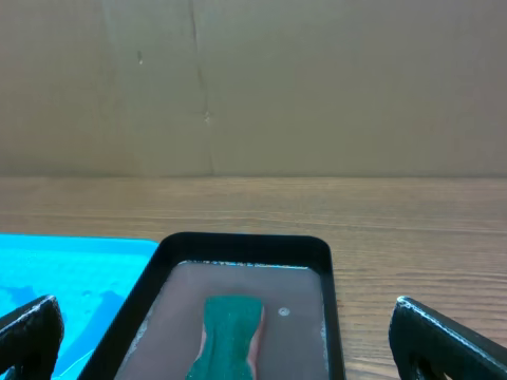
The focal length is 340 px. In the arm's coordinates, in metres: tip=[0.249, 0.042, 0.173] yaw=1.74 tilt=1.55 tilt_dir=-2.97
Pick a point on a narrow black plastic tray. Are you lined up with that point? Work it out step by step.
Narrow black plastic tray: at (296, 251)
Going straight down, the gripper lands: below the picture
Gap right in the picture ≈ 0.065 m
Gap up in the picture ≈ 0.243 m
Picture right, in the arm's axes = (cos(yaw), sin(yaw)) = (cos(1.74), sin(1.74)) = (-0.168, 0.986)
Picture up, in the arm's axes = (-sin(yaw), cos(yaw)) = (-0.986, -0.168)
Move = gap right * picture right + gap up * picture up = 0.065 * (-0.168, 0.986) + 0.243 * (-0.986, -0.168) = (-0.251, 0.023) m
New position = tip + move = (0.249, 0.042) + (-0.251, 0.023) = (-0.002, 0.065) m
Distance to move = sqrt((-0.251)^2 + 0.023^2) = 0.252 m
Lined up (within 0.02 m)? 0.252 >= 0.02, so no
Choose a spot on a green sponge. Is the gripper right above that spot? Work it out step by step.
Green sponge: at (232, 311)
Going straight down, the gripper lands: below the picture
Gap right in the picture ≈ -0.007 m
Gap up in the picture ≈ 0.166 m
Picture right, in the arm's axes = (cos(yaw), sin(yaw)) = (cos(1.74), sin(1.74)) = (-0.168, 0.986)
Picture up, in the arm's axes = (-sin(yaw), cos(yaw)) = (-0.986, -0.168)
Move = gap right * picture right + gap up * picture up = -0.007 * (-0.168, 0.986) + 0.166 * (-0.986, -0.168) = (-0.163, -0.035) m
New position = tip + move = (0.249, 0.042) + (-0.163, -0.035) = (0.086, 0.007) m
Distance to move = sqrt((-0.163)^2 + (-0.035)^2) = 0.167 m
Lined up (within 0.02 m)? 0.167 >= 0.02, so no
